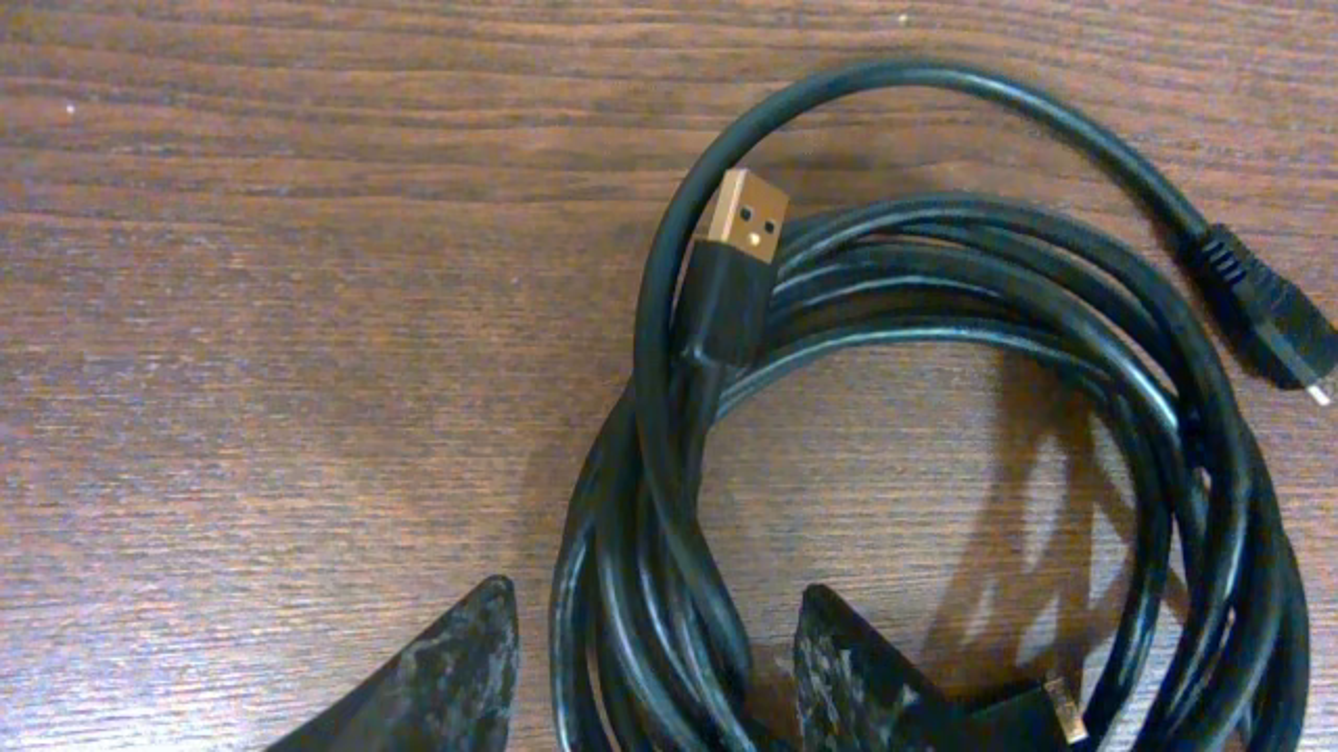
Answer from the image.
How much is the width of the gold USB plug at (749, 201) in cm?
1.2
